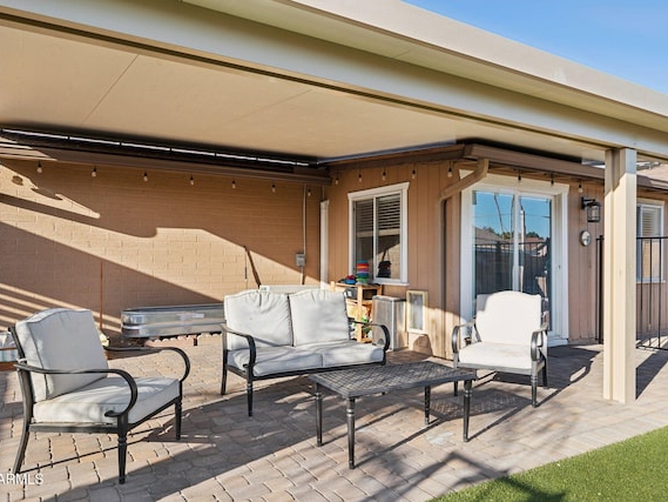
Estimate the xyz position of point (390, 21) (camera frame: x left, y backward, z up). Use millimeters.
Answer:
(-322, -2832, 1305)

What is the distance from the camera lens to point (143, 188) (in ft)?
24.8

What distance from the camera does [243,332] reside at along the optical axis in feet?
16.3

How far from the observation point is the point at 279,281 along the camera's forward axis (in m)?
8.69

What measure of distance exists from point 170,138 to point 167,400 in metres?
4.19

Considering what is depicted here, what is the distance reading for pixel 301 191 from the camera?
29.1 ft

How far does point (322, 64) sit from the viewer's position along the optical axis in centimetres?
298

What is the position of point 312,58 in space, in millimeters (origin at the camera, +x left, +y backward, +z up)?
(125, -2949, 1143)

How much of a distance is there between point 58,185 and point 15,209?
2.03 ft

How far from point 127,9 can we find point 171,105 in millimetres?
2575

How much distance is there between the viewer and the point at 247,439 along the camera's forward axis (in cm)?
376

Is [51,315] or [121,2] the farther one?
[51,315]

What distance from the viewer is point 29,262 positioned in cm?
679

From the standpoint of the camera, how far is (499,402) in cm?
469

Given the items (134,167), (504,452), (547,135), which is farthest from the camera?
(134,167)

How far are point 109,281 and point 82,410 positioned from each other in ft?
14.9

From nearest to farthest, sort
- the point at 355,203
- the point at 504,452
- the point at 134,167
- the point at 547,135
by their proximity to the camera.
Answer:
the point at 504,452, the point at 547,135, the point at 134,167, the point at 355,203

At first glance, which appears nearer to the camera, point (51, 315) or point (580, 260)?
point (51, 315)

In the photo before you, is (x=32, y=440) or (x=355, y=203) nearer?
(x=32, y=440)

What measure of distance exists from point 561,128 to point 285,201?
17.4ft

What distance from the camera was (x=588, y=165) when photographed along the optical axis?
7.70 meters

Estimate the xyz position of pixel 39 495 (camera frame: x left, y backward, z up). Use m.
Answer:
(1.69, -2.84, -1.40)

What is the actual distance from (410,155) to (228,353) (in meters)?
3.46
